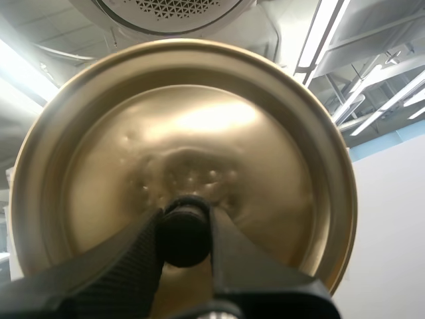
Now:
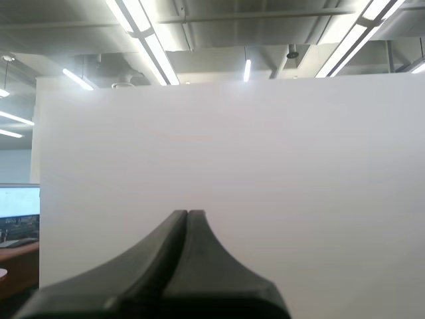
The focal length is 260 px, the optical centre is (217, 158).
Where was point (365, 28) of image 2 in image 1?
[305, 73]
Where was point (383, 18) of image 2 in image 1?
[316, 63]
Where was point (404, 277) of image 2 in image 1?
out of view
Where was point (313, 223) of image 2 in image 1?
out of view
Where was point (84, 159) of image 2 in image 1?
out of view
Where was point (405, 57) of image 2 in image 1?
[344, 78]
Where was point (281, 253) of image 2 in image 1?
out of view
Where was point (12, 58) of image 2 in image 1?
out of view
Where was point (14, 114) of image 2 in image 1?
out of view
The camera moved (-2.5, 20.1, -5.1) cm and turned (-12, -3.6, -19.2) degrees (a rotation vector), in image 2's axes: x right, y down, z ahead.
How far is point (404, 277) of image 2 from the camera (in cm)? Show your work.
Same point in image 1: out of view, so can't triangulate
Depth by eye ≈ 56.9 cm
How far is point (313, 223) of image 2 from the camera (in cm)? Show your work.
Same point in image 1: out of view, so can't triangulate
Depth by eye ≈ 59.5 cm
